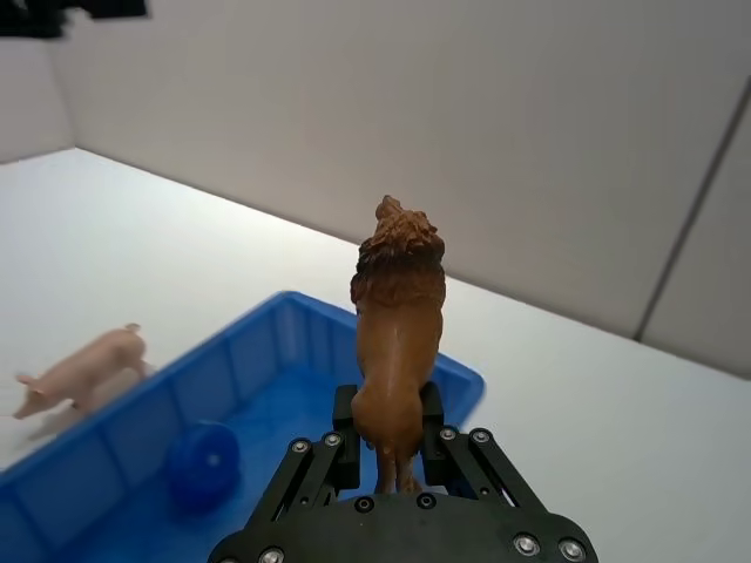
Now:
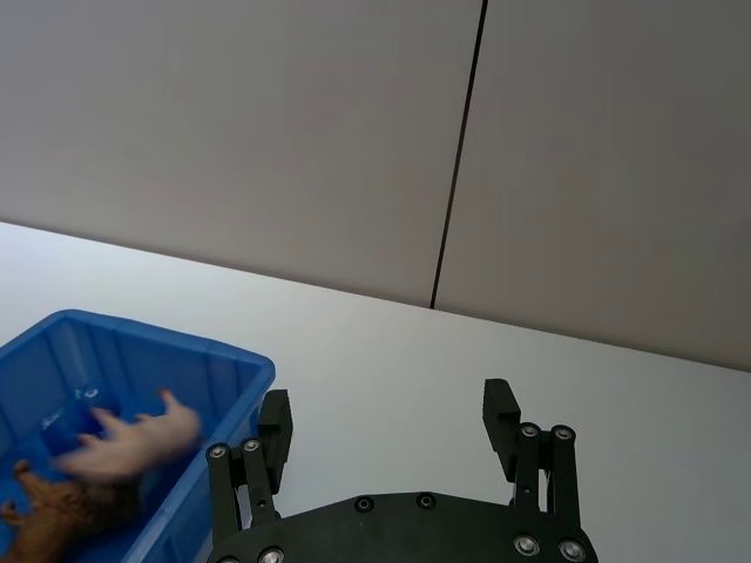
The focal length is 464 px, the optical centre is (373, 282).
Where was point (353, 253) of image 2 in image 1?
[555, 269]
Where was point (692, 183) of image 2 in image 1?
out of view
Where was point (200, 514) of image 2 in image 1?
hidden
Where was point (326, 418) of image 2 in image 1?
[519, 444]
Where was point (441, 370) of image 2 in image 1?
[653, 417]
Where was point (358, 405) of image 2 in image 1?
[554, 437]
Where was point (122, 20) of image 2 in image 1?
[361, 20]
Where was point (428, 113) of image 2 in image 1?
[684, 121]
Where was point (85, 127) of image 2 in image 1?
[309, 119]
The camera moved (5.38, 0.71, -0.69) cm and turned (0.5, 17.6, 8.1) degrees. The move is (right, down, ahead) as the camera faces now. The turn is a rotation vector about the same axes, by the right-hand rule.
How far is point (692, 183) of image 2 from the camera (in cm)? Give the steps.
In image 1: out of view, so can't triangulate
Depth by eye ≈ 39.0 cm
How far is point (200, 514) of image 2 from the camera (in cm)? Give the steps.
In image 1: hidden, so can't triangulate
Depth by eye ≈ 25.8 cm
